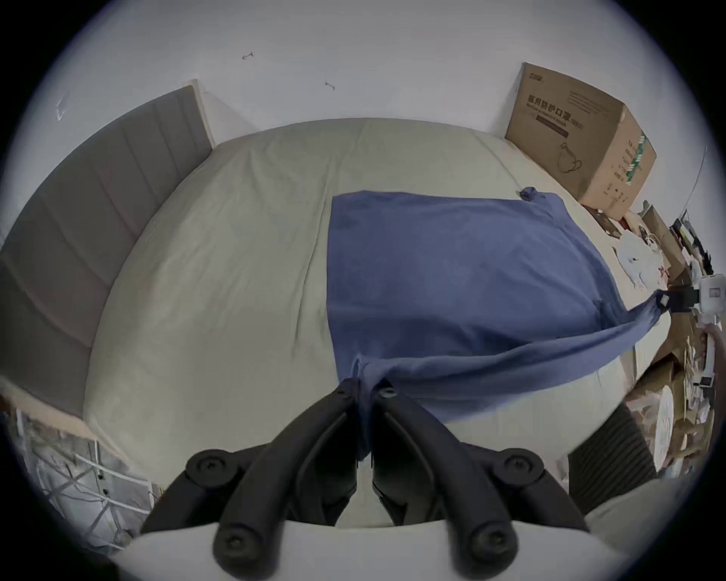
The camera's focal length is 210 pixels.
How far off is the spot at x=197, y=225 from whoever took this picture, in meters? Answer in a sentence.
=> The spot at x=197, y=225 sits 0.355 meters from the camera.
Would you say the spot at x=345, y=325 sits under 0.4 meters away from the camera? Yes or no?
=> yes
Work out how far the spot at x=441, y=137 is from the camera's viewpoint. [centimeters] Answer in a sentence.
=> From where the picture was taken, the spot at x=441, y=137 is about 61.9 centimeters away.
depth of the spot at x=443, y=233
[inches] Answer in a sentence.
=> The spot at x=443, y=233 has a depth from the camera of 12.6 inches.
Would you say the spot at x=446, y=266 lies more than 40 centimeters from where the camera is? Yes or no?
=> no
